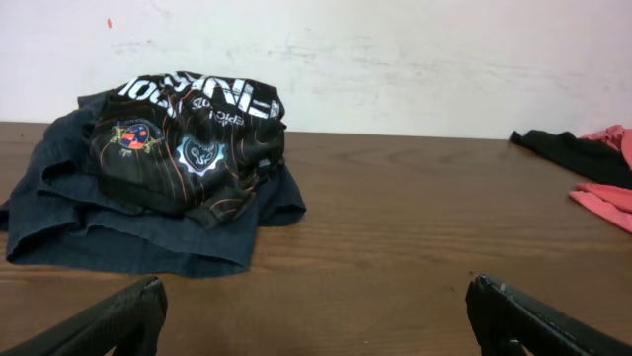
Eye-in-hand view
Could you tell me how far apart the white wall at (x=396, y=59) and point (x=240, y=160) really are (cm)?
Approx. 39.0 cm

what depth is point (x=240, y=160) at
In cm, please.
Approx. 33.3 cm

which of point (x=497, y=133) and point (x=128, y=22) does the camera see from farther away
Point (x=497, y=133)

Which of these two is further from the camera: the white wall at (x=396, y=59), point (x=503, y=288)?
The white wall at (x=396, y=59)

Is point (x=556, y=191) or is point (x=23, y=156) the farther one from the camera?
Point (x=556, y=191)

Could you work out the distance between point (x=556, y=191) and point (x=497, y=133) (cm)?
Approx. 20.7 cm

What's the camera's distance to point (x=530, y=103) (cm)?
Approx. 67.9 cm

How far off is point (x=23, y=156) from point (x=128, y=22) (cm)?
Approx. 24.5 cm

